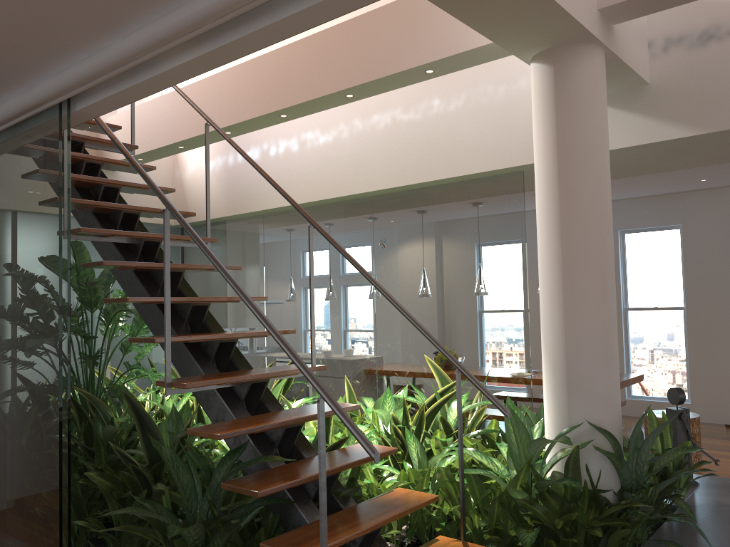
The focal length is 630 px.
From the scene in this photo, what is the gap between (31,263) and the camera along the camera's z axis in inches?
104

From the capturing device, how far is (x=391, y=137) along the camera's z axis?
14.4ft

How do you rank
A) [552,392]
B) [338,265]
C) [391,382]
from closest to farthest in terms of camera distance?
1. [552,392]
2. [391,382]
3. [338,265]

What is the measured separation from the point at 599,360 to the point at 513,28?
143 cm

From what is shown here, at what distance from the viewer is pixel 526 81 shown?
375cm

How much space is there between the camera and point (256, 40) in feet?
6.30

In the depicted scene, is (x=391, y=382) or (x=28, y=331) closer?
(x=28, y=331)

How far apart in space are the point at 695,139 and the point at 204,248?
2.54 metres

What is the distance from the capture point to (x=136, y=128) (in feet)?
16.6

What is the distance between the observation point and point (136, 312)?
12.8ft

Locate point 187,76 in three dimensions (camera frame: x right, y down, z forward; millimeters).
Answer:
(-617, -687, 2203)

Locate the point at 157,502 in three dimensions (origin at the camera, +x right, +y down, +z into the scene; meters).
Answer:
(-0.83, 0.91, 2.52)

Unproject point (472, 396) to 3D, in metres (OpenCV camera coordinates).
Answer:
(0.70, 0.80, 4.10)

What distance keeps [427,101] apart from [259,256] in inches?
81.8

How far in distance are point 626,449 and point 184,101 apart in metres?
3.69

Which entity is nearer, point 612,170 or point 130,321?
point 612,170

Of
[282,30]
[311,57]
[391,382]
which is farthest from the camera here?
[391,382]

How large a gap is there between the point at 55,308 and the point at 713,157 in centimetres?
354

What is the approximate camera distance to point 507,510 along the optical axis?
2.55 meters

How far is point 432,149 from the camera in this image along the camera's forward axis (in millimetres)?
4160

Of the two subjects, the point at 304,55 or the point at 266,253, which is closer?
the point at 304,55

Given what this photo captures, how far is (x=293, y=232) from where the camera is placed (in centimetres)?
519

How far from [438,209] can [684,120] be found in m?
1.60
